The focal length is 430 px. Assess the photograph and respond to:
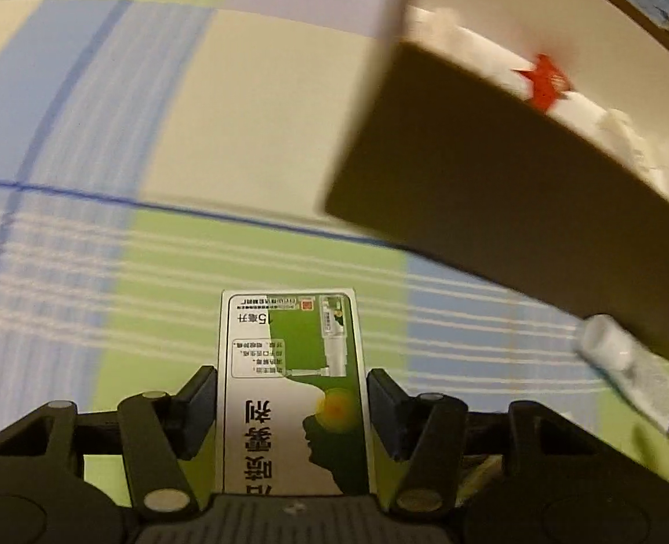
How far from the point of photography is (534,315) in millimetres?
248

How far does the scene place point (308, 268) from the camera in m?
0.218

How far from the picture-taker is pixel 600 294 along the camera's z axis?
220mm

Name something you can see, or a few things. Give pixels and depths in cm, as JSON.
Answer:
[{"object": "checked tabletop", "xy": [85, 136], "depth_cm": 20.7}]

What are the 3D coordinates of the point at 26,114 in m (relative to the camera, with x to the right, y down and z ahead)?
(-0.183, -0.097, 0.200)

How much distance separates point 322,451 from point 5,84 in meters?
0.285

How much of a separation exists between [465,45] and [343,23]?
10.8cm

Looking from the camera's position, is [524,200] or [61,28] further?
[61,28]

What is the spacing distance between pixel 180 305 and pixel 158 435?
12.2 centimetres

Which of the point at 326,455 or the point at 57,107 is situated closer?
the point at 326,455

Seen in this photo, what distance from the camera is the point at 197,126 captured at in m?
0.228

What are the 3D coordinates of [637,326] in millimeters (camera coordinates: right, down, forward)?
(208, 37, 241)

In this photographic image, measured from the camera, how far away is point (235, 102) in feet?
0.792

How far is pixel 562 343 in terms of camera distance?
0.247 m

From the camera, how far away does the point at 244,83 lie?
0.815 ft

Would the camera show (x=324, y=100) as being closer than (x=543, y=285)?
No

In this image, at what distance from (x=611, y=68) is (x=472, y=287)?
281mm

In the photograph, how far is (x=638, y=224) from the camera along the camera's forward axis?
15.7 centimetres
